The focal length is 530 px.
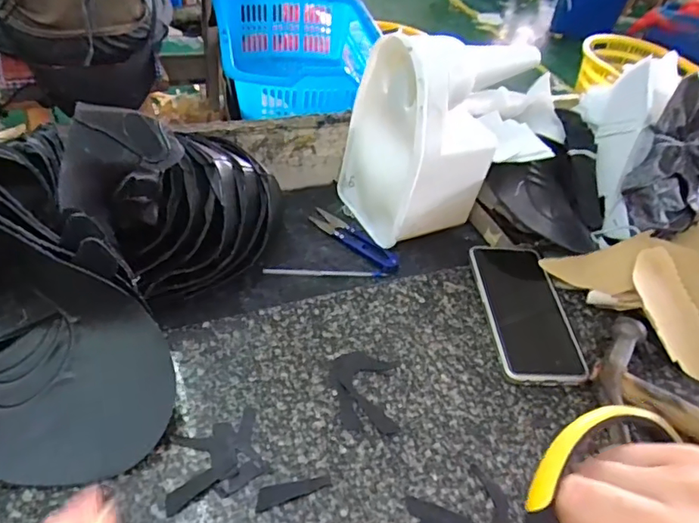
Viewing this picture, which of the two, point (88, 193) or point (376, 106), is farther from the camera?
point (376, 106)

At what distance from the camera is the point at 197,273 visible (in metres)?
0.468

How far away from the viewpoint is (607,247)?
0.635 meters

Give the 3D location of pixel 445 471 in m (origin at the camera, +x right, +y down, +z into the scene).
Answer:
(0.071, 0.156, 0.394)

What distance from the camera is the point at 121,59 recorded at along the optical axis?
1252 mm

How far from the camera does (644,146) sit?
66.0 centimetres

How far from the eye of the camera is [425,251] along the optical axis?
2.000 ft

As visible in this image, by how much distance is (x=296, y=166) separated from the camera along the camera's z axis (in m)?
0.632

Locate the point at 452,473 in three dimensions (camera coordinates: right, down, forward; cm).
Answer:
(7.6, 15.7, 39.4)

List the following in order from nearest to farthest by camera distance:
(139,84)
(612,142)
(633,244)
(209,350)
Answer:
(209,350)
(633,244)
(612,142)
(139,84)

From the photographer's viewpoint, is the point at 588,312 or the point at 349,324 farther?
the point at 588,312

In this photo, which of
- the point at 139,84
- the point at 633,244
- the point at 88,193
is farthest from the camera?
the point at 139,84

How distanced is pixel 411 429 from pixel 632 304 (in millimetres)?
280

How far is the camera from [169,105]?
7.581 ft

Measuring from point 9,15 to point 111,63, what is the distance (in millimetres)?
211

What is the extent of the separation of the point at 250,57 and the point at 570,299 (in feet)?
4.709

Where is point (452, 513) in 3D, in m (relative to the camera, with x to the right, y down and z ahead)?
(0.072, 0.176, 0.373)

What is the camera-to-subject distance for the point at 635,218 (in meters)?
0.649

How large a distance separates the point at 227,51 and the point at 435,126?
0.925 metres

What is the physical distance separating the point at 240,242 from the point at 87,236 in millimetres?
158

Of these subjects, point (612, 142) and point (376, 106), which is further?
point (612, 142)

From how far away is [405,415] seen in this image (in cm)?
42.4

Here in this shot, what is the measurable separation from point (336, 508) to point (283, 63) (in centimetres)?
162.4
